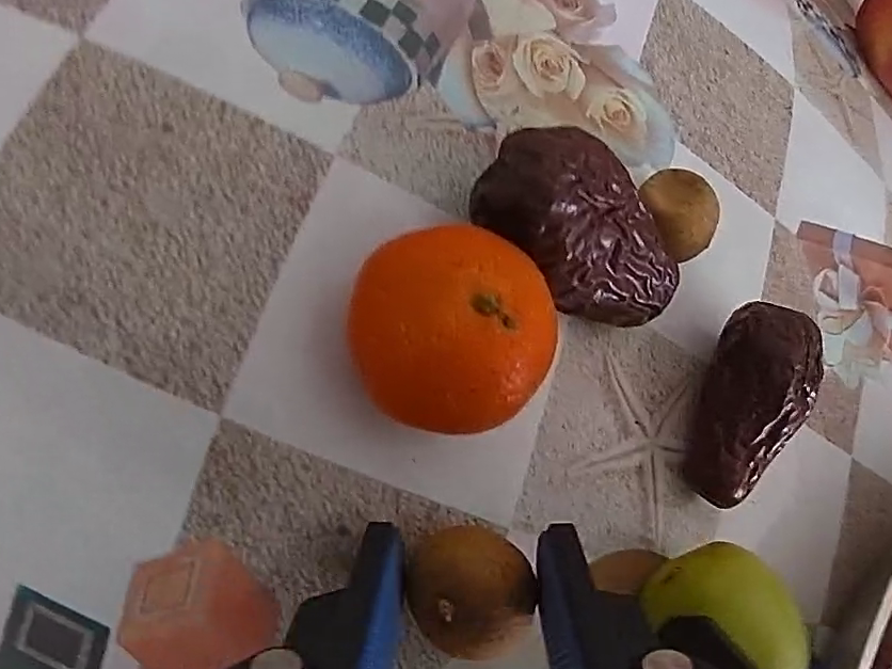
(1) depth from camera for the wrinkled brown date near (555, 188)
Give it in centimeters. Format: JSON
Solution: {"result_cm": 12.2}
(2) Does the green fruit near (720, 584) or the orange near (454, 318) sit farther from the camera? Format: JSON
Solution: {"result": "green fruit"}
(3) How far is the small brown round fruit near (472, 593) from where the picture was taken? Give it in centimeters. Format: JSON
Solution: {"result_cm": 11.3}
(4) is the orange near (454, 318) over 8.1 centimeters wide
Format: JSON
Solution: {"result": false}
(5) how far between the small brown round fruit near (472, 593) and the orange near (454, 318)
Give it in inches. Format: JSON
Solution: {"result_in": 1.9}
